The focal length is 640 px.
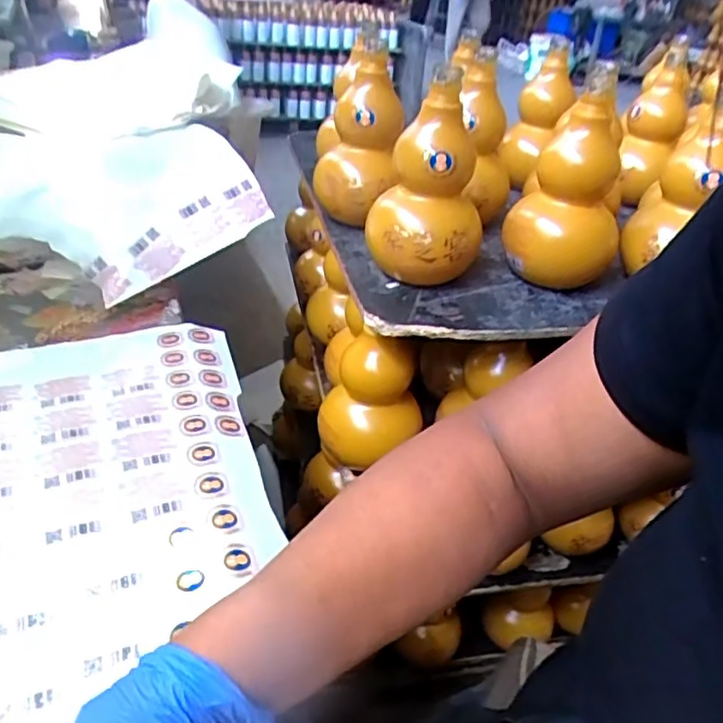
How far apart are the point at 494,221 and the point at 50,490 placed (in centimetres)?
50.2

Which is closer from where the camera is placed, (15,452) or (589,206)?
(15,452)

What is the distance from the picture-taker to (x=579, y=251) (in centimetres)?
58.2

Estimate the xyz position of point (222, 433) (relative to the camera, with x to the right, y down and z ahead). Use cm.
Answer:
(-11.1, 5.8, 51.3)

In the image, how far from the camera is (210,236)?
64.9cm

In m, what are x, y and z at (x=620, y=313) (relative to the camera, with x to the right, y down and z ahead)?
(0.112, -0.021, 0.277)

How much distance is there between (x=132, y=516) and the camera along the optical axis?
0.432 metres

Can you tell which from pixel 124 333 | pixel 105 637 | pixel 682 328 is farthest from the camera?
pixel 124 333

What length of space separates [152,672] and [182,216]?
1.603 ft

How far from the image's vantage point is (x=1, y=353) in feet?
1.913

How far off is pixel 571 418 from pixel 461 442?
0.062 m

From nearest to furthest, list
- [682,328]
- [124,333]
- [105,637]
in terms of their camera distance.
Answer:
[682,328]
[105,637]
[124,333]

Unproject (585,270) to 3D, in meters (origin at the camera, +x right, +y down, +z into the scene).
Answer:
(0.206, -0.084, 0.589)

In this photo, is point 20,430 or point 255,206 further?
point 255,206

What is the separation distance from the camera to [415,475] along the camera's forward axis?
31.9 cm

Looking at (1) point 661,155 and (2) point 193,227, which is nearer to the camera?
(2) point 193,227

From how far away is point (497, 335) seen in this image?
52.8 centimetres

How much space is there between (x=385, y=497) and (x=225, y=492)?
182 millimetres

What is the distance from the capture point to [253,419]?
1463 mm

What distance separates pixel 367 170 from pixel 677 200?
28.7cm

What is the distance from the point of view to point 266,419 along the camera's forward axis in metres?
1.459

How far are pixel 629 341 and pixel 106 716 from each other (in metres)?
0.240

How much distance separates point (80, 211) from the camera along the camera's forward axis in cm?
70.7
